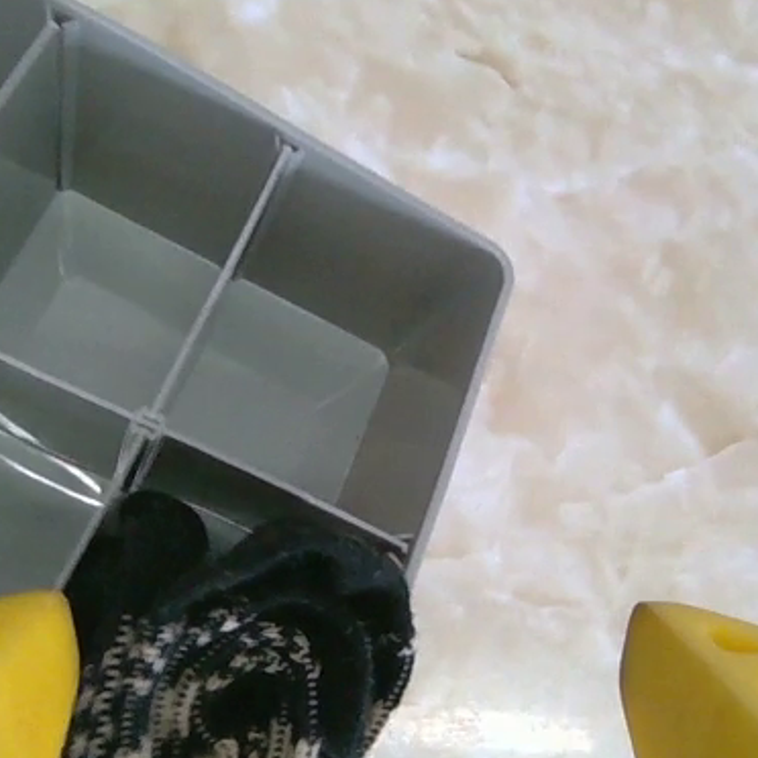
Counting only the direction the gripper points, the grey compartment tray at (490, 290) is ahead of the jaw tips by 118 millimetres.
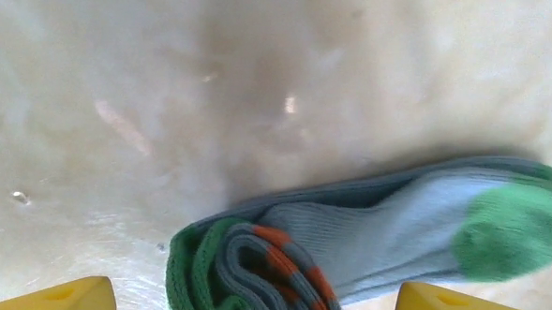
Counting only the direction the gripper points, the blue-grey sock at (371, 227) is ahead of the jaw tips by 46 millimetres.
